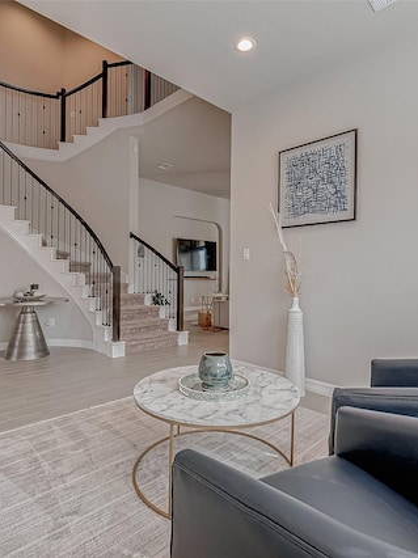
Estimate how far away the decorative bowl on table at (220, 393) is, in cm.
174.7
